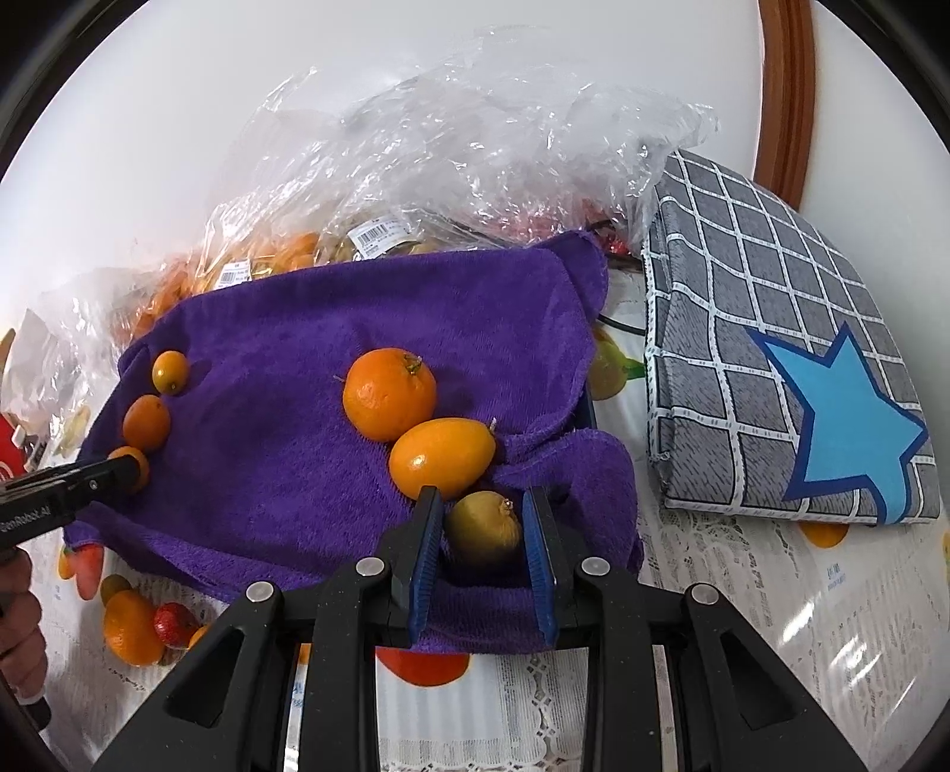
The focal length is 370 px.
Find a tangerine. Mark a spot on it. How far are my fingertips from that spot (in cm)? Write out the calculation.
Where the fingertips would meet: pixel (485, 505), depth ≈ 12.9 cm
Tangerine: pixel (390, 387), depth ≈ 14.7 cm
Forward = object depth - fingertip depth = 14.7 - 12.9 = 1.8 cm
Right of the fingertips ≈ -3.8 cm
Down from the fingertips ≈ -4.3 cm
Total distance = √(forward² + right² + down²) = √(1.8² + (-3.8)² + (-4.3)²) = 6.0 cm
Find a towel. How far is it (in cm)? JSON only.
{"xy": [265, 483], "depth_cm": 15.7}
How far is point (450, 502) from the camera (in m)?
0.136
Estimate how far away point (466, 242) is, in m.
0.250
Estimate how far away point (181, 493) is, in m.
0.153
